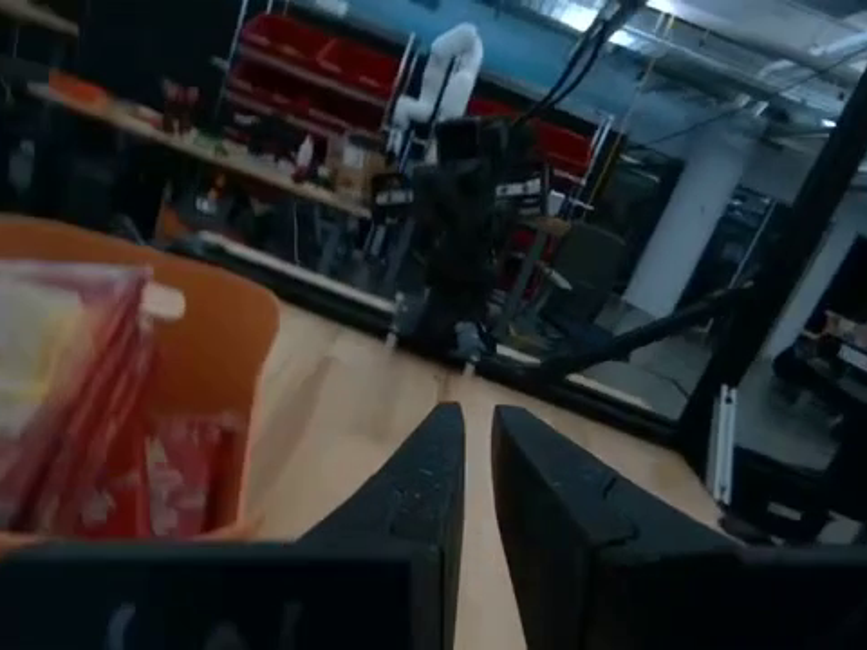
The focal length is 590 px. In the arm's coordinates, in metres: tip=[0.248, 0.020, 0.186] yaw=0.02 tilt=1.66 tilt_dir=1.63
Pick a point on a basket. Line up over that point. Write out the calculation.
Basket: pixel (214, 343)
Going straight down, the gripper lands: below the image
Offset right in the image ~ -0.127 m
Offset up in the image ~ 0.281 m
Image right, in the arm's axes = (cos(yaw), sin(yaw)) = (cos(0.02), sin(0.02)) = (1.000, 0.020)
Image up, in the arm's axes = (-sin(yaw), cos(yaw)) = (-0.020, 1.000)
Move = offset right * image right + offset up * image up = -0.127 * (1.000, 0.020) + 0.281 * (-0.020, 1.000) = (-0.133, 0.278) m
Goal = tip + move = (0.248, 0.020) + (-0.133, 0.278) = (0.115, 0.298) m
Distance to move = sqrt((-0.133)**2 + 0.278**2) = 0.308 m
Lined up before moving (within 0.02 m)? 0.308 >= 0.02, so no
